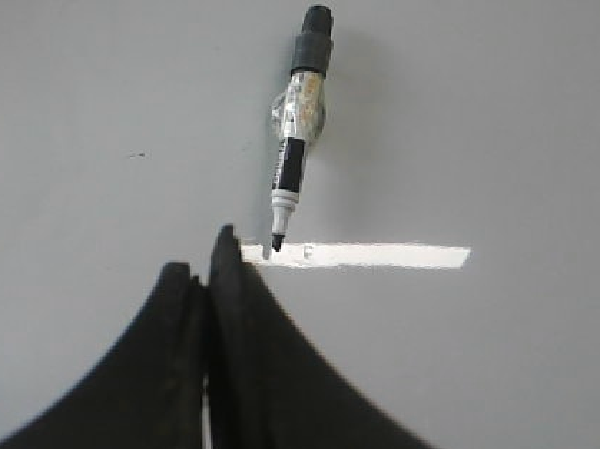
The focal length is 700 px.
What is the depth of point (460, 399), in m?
0.362
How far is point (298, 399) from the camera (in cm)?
7.3
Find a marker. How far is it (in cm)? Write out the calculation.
Location: (298, 110)
Endpoints: (287, 226), (308, 11)
Span in pixels = √((308 − 287)² + (226 − 11)²) = 216 px
Real span ≈ 12.0 cm
Depth = focal length × real span ÷ span in pixels = 700 × 12.0 ÷ 216 = 38.9 cm
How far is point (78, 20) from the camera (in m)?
0.400
